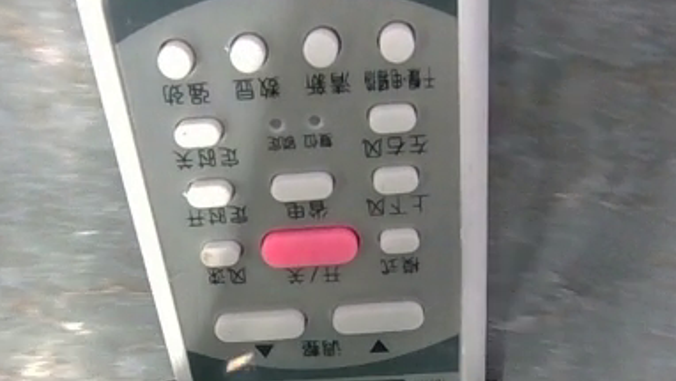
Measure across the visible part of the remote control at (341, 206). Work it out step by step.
Physical size ≈ 5.2 cm
Endpoints: (130, 206), (485, 206)
Size in pixels = 485 - 130 = 355 px
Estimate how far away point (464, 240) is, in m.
0.115
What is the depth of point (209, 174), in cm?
10.9
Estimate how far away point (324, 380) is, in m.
0.127
